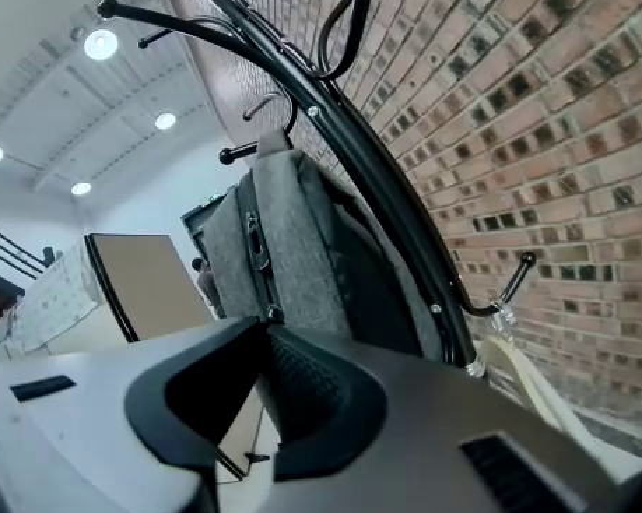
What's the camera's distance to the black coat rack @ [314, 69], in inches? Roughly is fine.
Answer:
7 inches, roughly.
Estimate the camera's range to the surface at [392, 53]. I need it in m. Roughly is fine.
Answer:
The depth is 0.45 metres.
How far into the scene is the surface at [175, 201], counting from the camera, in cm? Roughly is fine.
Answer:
The surface at [175, 201] sits about 405 centimetres away.
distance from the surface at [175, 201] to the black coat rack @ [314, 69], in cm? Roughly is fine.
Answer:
approx 524 centimetres
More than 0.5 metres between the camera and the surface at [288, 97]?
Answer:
no
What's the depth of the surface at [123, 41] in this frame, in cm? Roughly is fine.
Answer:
Roughly 130 centimetres from the viewpoint.
